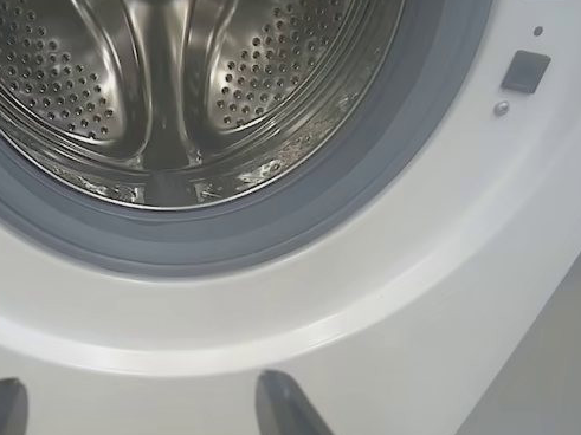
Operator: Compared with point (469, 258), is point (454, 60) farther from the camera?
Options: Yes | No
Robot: No
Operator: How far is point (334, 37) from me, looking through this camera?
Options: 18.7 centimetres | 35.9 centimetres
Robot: 35.9 centimetres
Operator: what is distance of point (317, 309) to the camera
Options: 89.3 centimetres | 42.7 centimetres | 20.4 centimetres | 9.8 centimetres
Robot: 42.7 centimetres
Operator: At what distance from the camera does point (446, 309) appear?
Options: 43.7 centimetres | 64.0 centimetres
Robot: 43.7 centimetres
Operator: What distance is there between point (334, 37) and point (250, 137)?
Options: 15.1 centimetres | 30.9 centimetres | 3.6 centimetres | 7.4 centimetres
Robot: 7.4 centimetres
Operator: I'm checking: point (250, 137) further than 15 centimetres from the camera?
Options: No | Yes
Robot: Yes
